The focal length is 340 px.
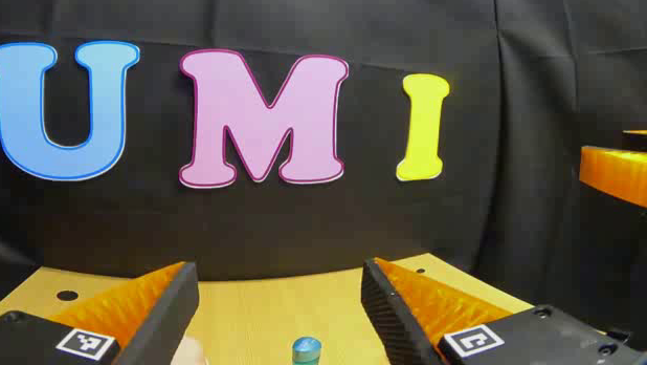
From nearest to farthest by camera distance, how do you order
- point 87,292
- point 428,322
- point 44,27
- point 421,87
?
point 428,322
point 44,27
point 87,292
point 421,87

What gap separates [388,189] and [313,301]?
364 millimetres

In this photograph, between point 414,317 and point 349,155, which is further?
point 349,155

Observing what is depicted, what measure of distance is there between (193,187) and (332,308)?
432 millimetres

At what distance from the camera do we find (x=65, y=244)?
2.044 ft

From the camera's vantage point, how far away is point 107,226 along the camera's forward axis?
2.104 ft

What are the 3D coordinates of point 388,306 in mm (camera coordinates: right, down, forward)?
(25, 53, 116)

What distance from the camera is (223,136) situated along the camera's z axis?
668mm

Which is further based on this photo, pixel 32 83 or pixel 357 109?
pixel 357 109

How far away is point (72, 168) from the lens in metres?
0.56

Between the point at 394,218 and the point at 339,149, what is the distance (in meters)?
0.28

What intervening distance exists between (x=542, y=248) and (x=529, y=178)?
0.26m

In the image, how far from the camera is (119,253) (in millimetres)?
673

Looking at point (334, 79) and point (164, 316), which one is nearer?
point (164, 316)

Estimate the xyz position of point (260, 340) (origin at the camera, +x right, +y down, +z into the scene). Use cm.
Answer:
(-10.9, 35.9, 59.2)

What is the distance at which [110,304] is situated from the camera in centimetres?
9.8

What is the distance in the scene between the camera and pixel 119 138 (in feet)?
1.90

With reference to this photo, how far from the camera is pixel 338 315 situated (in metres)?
0.70

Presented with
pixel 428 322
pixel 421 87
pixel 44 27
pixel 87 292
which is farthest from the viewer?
pixel 421 87

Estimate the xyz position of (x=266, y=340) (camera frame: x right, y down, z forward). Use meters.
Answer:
(-0.097, 0.359, 0.593)

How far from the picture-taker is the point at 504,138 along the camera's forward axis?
97.9cm

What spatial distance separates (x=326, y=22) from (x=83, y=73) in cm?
55.1

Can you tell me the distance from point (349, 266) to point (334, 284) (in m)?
0.07
